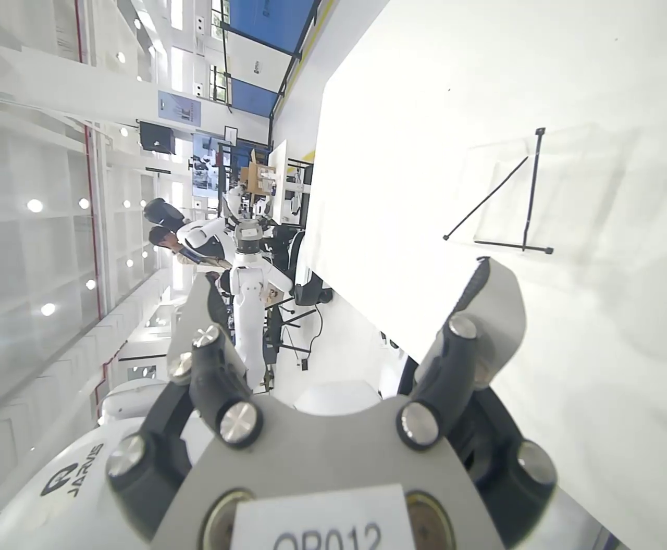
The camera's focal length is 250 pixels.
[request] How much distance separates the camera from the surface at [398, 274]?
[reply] Approximately 37.7 centimetres.
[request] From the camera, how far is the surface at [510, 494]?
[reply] Somewhere near 5.8 centimetres.
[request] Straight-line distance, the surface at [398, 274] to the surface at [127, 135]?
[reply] roughly 618.2 centimetres
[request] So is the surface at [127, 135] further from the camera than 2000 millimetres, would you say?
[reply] Yes
